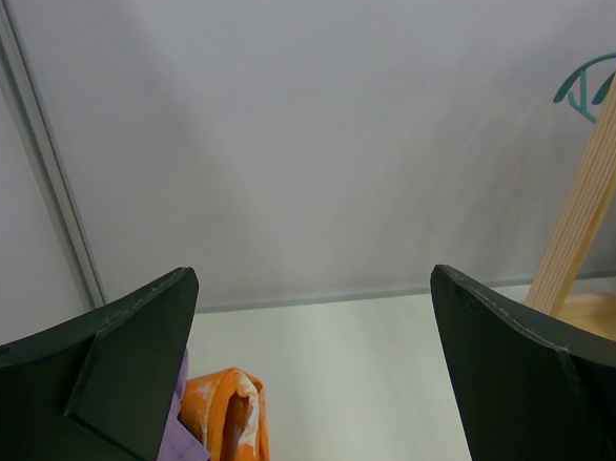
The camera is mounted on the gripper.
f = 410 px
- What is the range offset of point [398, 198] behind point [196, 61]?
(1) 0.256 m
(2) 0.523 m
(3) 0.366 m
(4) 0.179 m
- 4
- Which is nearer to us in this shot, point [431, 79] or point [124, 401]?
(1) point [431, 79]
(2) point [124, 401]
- 2
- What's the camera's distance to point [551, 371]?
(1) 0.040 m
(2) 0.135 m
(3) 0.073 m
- 3
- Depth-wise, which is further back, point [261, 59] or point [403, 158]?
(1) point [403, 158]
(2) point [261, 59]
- 1
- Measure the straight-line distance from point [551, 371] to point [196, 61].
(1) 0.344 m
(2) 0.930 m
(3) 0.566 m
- 3
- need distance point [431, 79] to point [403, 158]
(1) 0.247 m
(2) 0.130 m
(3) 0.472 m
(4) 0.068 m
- 2
